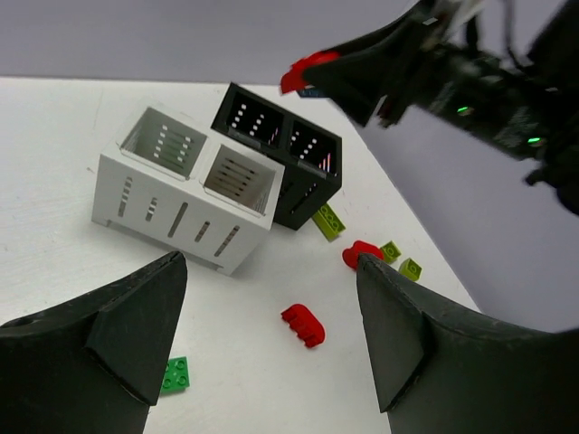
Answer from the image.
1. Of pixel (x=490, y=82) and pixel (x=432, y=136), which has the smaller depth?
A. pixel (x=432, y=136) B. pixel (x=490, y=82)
B
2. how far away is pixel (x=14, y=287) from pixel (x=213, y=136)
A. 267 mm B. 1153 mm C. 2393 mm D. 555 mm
A
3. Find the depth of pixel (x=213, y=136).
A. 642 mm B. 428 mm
B
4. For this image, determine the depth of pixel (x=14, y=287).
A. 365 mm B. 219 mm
A
